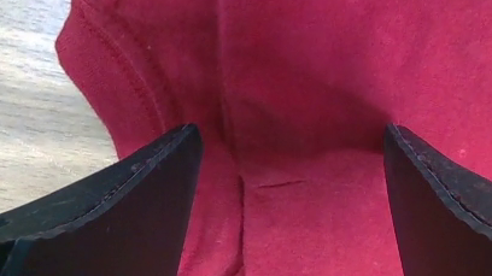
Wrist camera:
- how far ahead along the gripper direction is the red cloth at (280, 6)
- 2.0cm
